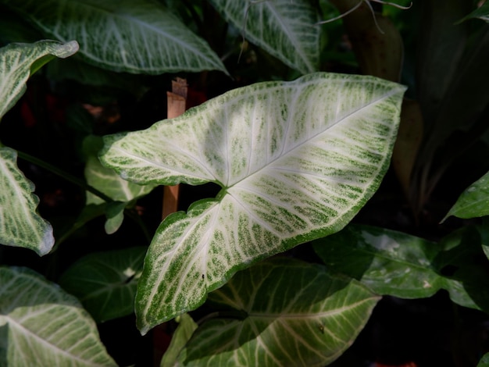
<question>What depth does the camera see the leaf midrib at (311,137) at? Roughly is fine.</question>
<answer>50 centimeters</answer>
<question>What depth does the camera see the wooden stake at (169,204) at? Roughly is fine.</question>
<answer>55 centimeters</answer>
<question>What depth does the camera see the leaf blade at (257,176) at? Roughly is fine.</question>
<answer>50 centimeters</answer>
